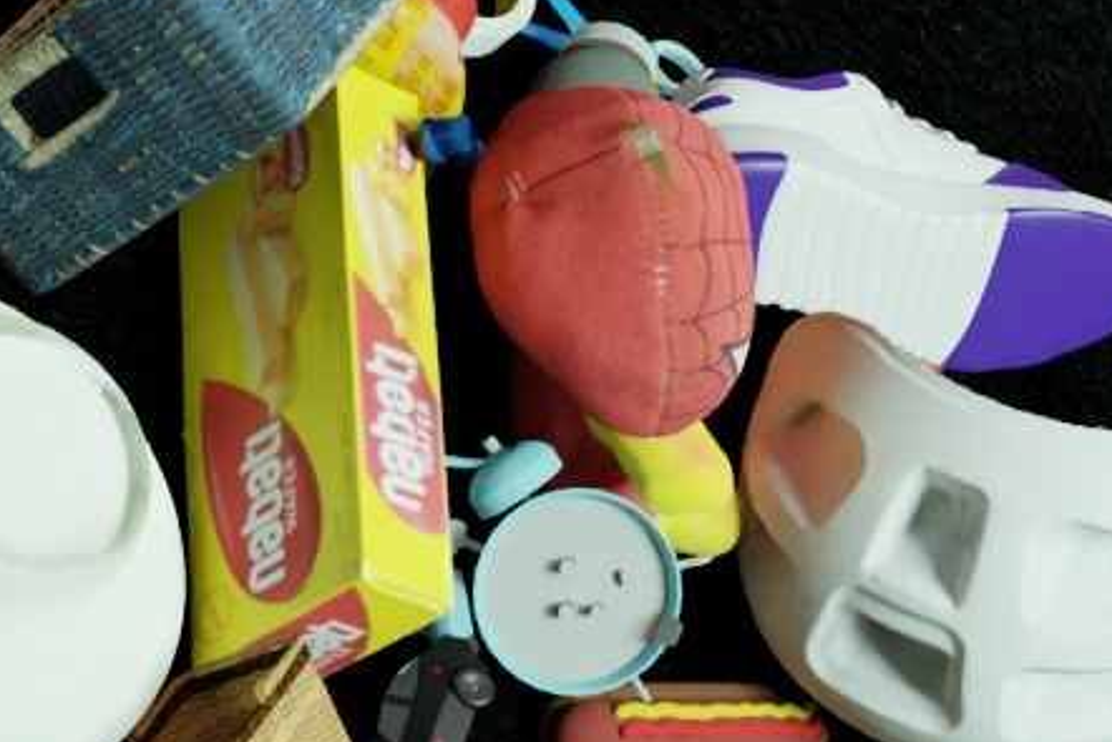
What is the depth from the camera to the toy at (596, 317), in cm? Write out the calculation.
Edges: (634, 88), (687, 558)
Real span across the view: about 17.3 cm
Span in the image = sqrt((687 - 634)^2 + (558 - 88)^2) = 473 px
Focal length: about 2310 px
Distance = focal length * real span / span in the image = 2310 * 17.3 / 473 = 84.5 cm
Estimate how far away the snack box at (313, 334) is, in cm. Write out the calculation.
Edges: (332, 87), (351, 664)
Real span across the view: about 19.6 cm
Span in the image = sqrt((351 - 332)^2 + (664 - 87)^2) = 577 px
Distance = focal length * real span / span in the image = 2310 * 19.6 / 577 = 78.5 cm
